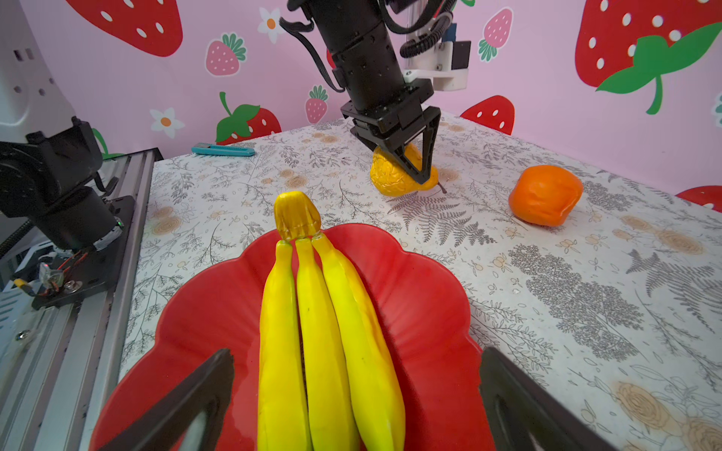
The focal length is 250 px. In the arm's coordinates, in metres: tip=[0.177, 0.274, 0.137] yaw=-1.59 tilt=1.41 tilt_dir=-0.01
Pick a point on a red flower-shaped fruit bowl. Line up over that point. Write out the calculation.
Red flower-shaped fruit bowl: pixel (211, 314)
Going straight down, the gripper lands at: (357, 442)
Offset right in the picture ≈ -0.130 m
Offset up in the picture ≈ 0.091 m
Picture right, in the arm's axes = (cos(yaw), sin(yaw)) = (cos(-1.59), sin(-1.59)) = (-0.019, -1.000)
Picture up, in the arm's axes = (-sin(yaw), cos(yaw)) = (1.000, -0.019)
Move = offset right × picture right + offset up × picture up = -0.130 × (-0.019, -1.000) + 0.091 × (1.000, -0.019) = (0.093, 0.128) m
Goal = tip + move = (0.177, 0.274) + (0.093, 0.128) = (0.270, 0.402) m
Length of the move = √(0.093² + 0.128²) = 0.158 m
Already lined up (within 0.02 m)? 0.158 ≥ 0.02, so no
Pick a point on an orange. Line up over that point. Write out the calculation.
Orange: pixel (547, 191)
Going straight down, the gripper lands at: (357, 442)
Offset right in the picture ≈ 0.233 m
Offset up in the picture ≈ 0.216 m
Picture right, in the arm's axes = (cos(yaw), sin(yaw)) = (cos(-1.59), sin(-1.59)) = (-0.019, -1.000)
Picture up, in the arm's axes = (-sin(yaw), cos(yaw)) = (1.000, -0.019)
Move = offset right × picture right + offset up × picture up = 0.233 × (-0.019, -1.000) + 0.216 × (1.000, -0.019) = (0.212, -0.237) m
Goal = tip + move = (0.177, 0.274) + (0.212, -0.237) = (0.389, 0.037) m
Length of the move = √(0.212² + (-0.237)²) = 0.318 m
Already lined up (within 0.02 m)? 0.318 ≥ 0.02, so no
